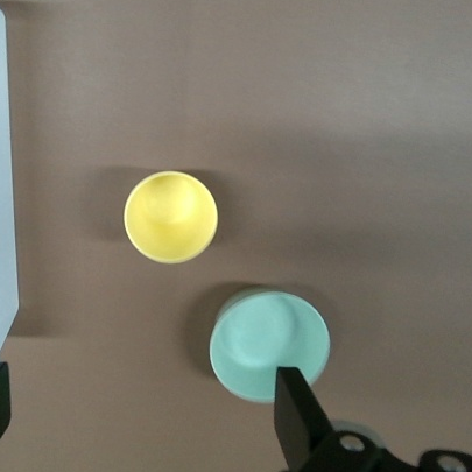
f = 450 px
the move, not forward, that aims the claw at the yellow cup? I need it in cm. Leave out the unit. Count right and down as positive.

(+1.0, -4.8)

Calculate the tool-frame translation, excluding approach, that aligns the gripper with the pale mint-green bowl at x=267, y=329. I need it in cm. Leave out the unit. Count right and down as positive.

(+11.3, +8.3)

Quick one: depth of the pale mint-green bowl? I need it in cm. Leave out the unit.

48.7

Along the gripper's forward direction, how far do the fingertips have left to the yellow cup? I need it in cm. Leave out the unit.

29.0

